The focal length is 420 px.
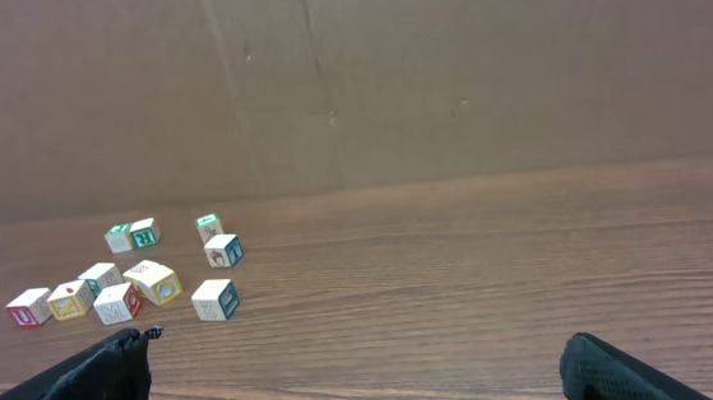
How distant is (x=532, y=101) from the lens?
0.538 m

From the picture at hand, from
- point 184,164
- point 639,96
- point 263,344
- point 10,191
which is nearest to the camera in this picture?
point 263,344

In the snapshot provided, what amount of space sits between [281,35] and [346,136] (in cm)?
16.5

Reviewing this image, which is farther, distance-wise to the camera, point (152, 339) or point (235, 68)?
point (235, 68)

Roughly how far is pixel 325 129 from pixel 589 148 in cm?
36.9

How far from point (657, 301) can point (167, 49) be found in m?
0.668

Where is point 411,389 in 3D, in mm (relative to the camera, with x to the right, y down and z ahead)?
(41, 139, 303)

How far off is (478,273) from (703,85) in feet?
1.251

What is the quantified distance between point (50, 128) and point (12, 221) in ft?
0.942

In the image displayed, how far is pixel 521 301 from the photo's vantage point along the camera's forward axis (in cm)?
36.2

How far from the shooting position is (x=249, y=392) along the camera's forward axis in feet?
1.077

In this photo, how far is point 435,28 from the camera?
0.520 metres

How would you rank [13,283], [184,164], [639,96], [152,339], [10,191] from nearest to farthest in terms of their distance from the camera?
1. [152,339]
2. [639,96]
3. [13,283]
4. [184,164]
5. [10,191]

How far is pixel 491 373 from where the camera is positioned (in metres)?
0.301

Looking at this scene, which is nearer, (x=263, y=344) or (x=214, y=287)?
(x=263, y=344)

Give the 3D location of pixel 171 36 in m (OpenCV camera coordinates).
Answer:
(-0.267, -0.237, 0.600)

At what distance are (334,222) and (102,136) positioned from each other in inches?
17.89

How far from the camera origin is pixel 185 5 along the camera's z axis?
574mm

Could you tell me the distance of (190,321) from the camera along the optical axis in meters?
0.425

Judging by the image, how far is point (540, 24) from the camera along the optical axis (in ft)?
1.624

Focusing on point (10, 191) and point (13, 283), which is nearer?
point (13, 283)

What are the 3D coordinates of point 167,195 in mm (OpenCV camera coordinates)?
(-335, -8, 742)

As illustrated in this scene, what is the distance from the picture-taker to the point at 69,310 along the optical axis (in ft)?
1.532
